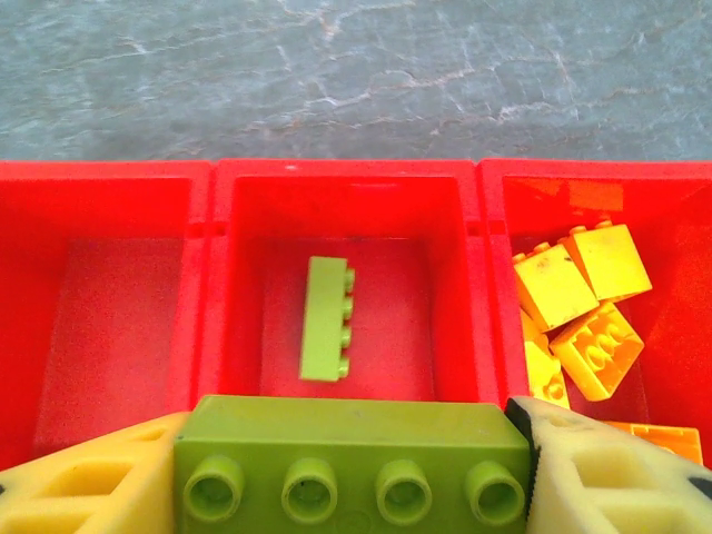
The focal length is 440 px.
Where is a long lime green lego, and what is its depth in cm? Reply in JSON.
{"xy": [268, 464], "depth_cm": 7.0}
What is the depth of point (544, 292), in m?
0.230
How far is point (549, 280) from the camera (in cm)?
23.2
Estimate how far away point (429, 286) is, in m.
0.258
